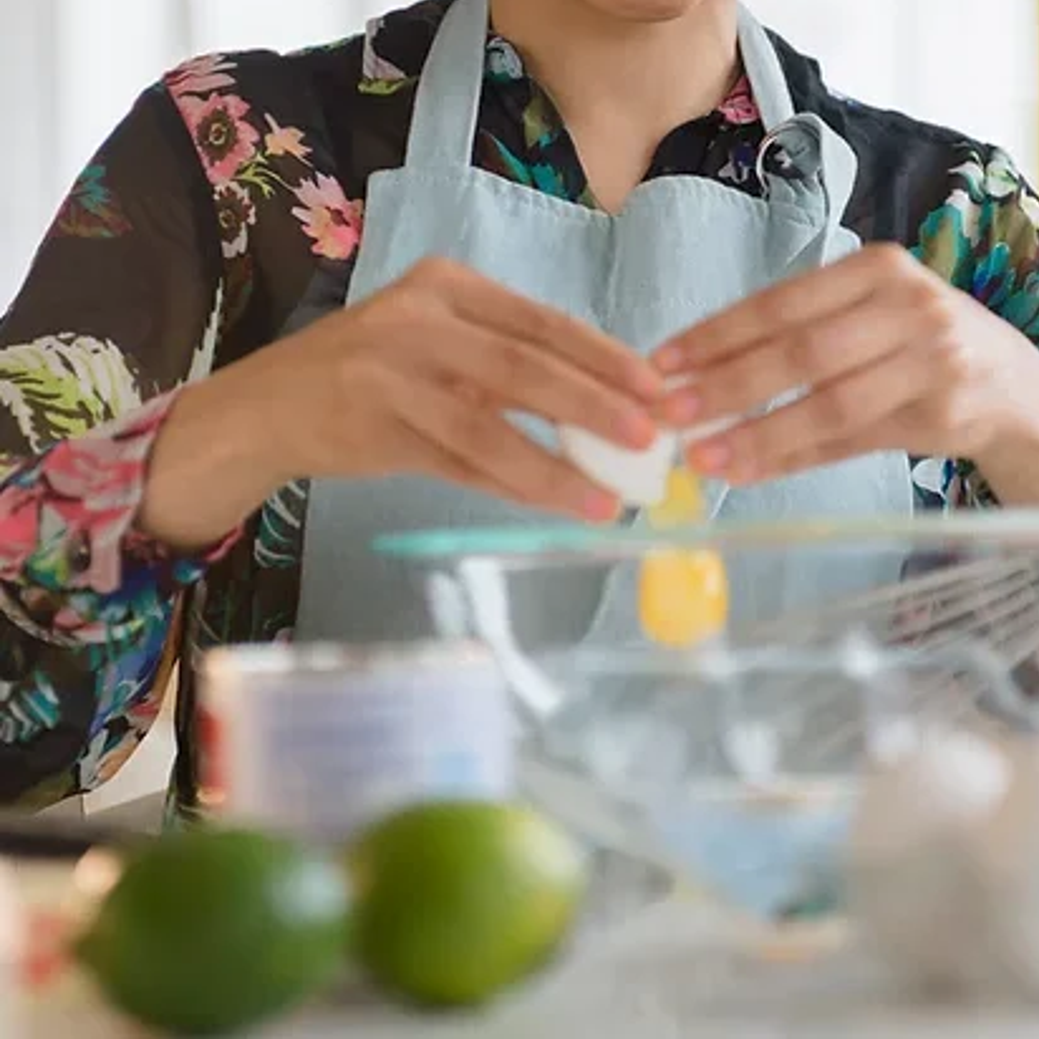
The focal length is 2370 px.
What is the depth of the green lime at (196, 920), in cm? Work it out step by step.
Edge pixels: (78, 941), (348, 939)
Physical size ≈ 7.2 cm
Apparent size = √((348 − 78)² + (941 − 939)²) = 270 px
Depth = focal length × physical size / apparent size = 2370 × 7.2 / 270 = 63.2 cm
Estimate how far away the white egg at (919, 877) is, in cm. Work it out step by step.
Edge pixels: (948, 731), (911, 985)
Physical size ≈ 7.1 cm
Apparent size = √((948 − 911)² + (985 − 731)²) = 257 px
Depth = focal length × physical size / apparent size = 2370 × 7.1 / 257 = 65.5 cm
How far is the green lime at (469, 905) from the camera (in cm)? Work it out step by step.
Edge pixels: (354, 902), (581, 902)
Physical size ≈ 6.3 cm
Apparent size = 581 − 354 = 227 px
Depth = focal length × physical size / apparent size = 2370 × 6.3 / 227 = 65.8 cm
